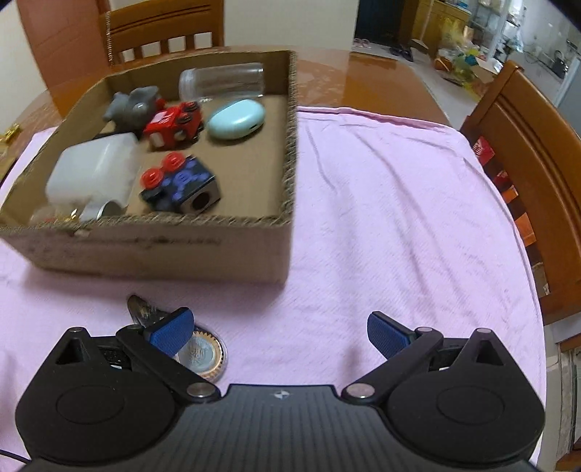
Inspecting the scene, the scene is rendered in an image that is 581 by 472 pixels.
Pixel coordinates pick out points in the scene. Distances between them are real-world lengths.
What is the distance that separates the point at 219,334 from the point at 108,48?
86.6 cm

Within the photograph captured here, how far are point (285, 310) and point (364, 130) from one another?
216mm

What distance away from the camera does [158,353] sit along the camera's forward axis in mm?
72

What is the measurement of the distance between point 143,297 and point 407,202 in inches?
9.33

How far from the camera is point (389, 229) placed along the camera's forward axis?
8.39 inches

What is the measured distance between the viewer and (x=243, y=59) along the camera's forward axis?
0.816 ft

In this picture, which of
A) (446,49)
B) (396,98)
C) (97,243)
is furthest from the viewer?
(446,49)

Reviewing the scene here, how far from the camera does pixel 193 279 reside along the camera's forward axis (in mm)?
192

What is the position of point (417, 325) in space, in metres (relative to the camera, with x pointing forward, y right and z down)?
(0.174, 0.099, 0.056)

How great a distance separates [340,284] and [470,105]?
2.80 m

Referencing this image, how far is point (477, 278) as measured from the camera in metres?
0.19

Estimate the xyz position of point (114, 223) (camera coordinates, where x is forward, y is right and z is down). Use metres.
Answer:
(0.120, -0.086, -0.013)

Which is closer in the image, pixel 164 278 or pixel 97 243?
pixel 97 243

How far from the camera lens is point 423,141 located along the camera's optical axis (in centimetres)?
27.2

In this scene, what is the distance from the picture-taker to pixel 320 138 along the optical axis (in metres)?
0.27

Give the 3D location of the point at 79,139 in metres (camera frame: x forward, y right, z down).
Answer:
(0.228, -0.232, -0.126)

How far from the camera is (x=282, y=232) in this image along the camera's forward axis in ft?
0.42

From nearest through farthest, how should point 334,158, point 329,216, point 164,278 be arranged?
point 164,278 → point 329,216 → point 334,158

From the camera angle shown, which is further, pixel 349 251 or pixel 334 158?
pixel 334 158

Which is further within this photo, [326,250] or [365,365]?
[326,250]

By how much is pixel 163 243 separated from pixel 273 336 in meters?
0.09

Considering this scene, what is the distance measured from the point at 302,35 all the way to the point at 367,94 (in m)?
1.69

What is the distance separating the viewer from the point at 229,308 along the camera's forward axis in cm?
18.3
